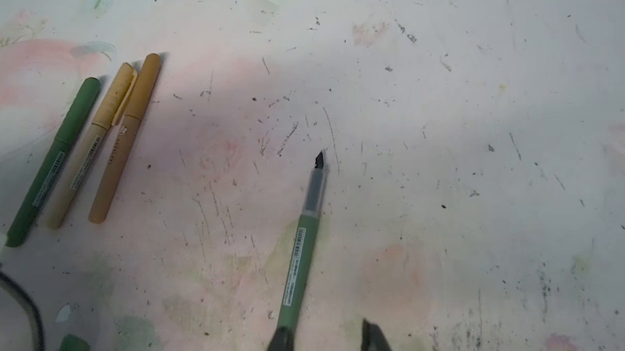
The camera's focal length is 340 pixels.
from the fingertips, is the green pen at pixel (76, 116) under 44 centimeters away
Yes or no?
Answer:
Yes.
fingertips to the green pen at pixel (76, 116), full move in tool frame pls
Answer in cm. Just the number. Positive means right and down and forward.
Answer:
(-20.5, 2.2, 21.3)
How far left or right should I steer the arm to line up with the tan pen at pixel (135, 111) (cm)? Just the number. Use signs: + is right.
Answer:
-15.0
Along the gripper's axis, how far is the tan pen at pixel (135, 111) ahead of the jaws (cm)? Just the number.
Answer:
20.4
